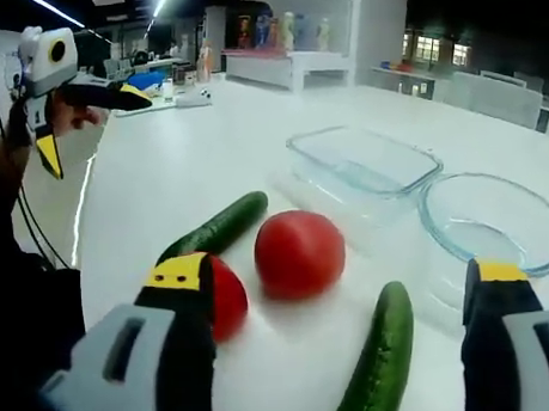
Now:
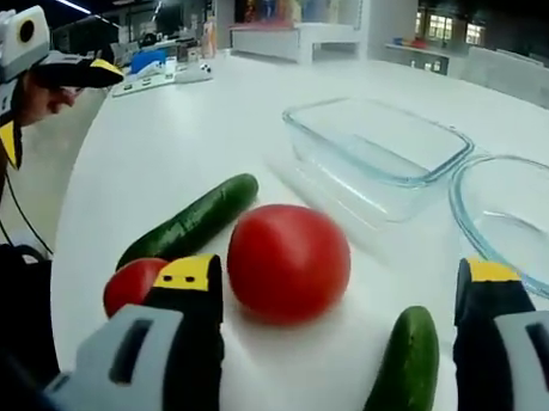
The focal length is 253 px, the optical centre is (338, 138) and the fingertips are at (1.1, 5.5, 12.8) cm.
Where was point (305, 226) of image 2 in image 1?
[313, 226]
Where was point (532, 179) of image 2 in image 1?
[494, 192]
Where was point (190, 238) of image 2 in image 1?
[218, 240]
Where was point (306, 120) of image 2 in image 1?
[304, 146]
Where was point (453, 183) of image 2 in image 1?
[421, 196]
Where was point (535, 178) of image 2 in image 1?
[496, 190]
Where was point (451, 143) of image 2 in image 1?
[424, 164]
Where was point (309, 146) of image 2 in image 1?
[305, 167]
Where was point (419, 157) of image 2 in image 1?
[396, 175]
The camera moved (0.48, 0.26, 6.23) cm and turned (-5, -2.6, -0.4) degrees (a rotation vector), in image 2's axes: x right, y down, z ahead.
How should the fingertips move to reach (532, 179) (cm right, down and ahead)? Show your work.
Match in image 1: (494, 192)
Lens distortion: too large to triangulate
Depth: about 19.8 cm
Right of the camera: about 19.7 cm
Down from the camera: about 4.2 cm
From the fingertips = (right, down, depth) - fingertips = (19.7, 4.2, 19.8) - (1.1, 5.5, 12.8) = (18.6, -1.3, 7.0) cm
Would the fingertips close on that exact spot? no
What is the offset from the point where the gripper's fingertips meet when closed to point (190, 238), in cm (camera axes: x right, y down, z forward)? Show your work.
Match in image 1: (218, 240)
Lens distortion: too large to triangulate
Depth: about 15.4 cm
Right of the camera: about -11.0 cm
Down from the camera: about 7.4 cm
From the fingertips = (right, down, depth) - fingertips = (-11.0, 7.4, 15.4) - (1.1, 5.5, 12.8) = (-12.1, 1.9, 2.6) cm
Would the fingertips close on that exact spot? no
